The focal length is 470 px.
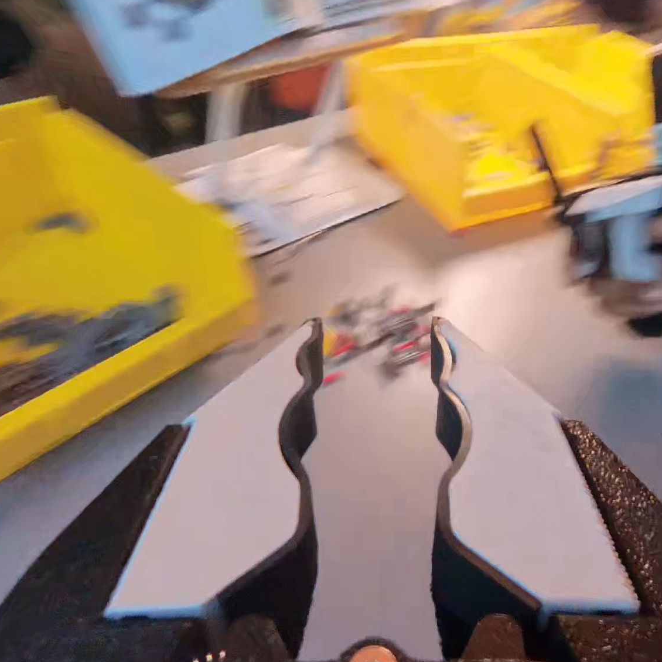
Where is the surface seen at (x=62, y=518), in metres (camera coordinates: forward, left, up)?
(0.296, 0.159, -0.116)

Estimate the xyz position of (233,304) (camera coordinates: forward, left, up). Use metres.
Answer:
(0.361, 0.068, 0.016)

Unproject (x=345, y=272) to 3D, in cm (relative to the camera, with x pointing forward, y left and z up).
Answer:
(47.6, -1.9, 5.4)

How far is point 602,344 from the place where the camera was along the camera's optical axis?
1.309 ft

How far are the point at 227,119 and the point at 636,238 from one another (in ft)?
1.199

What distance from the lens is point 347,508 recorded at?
0.294 m

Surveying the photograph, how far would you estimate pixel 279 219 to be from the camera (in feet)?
1.688

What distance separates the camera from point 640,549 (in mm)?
62

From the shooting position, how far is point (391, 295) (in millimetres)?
447

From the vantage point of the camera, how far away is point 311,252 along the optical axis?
497 millimetres

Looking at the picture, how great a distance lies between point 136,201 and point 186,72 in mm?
112

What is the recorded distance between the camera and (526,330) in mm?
415

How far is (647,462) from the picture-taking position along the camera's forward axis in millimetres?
312

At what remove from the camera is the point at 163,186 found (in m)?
0.387
